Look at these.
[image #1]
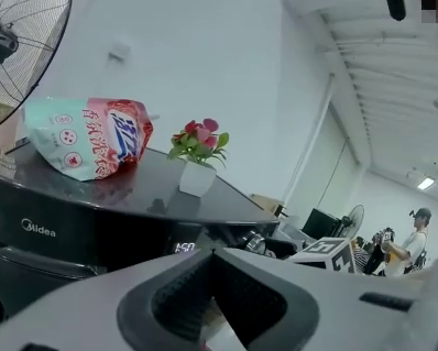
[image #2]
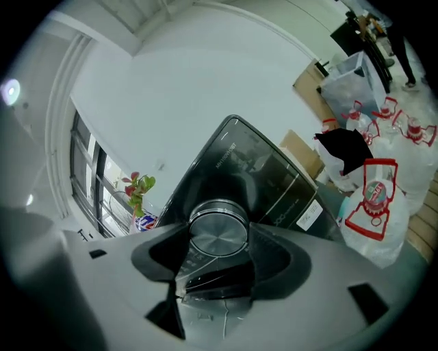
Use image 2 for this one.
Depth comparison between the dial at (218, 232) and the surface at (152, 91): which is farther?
the surface at (152, 91)
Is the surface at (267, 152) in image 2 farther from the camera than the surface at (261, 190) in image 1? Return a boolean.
false
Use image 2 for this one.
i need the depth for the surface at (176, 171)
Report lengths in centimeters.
93.1 cm
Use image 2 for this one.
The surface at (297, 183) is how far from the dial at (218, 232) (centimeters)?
9.8 cm
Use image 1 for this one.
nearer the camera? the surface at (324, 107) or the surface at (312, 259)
the surface at (312, 259)
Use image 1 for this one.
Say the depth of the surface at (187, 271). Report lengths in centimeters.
7.5 cm
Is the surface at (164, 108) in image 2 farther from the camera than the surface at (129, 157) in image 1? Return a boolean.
true
